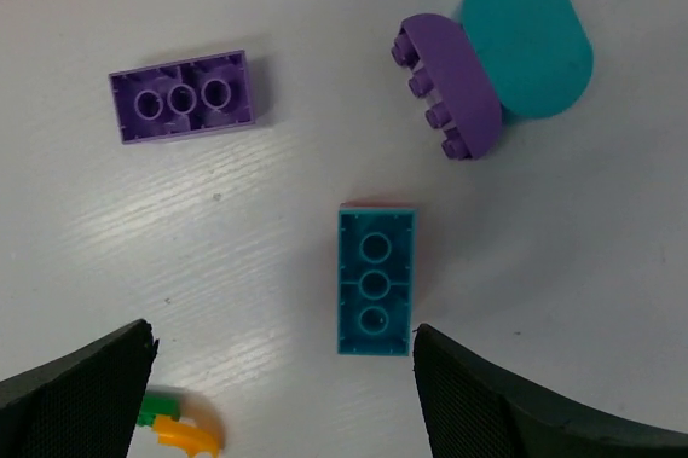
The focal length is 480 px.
<question>Can you tell whether the purple lego at pixel (200, 94) is broader than 1.5 centimetres?</question>
<answer>Yes</answer>
<question>What's the end-to-end length of the teal-blue lego at pixel (375, 236)? A rough figure will do. Spell it out.</question>
<answer>Six centimetres</answer>
<question>What is the maximum extent of the purple lego at pixel (200, 94)? A rough figure will do. Spell it out.</question>
<answer>Six centimetres</answer>
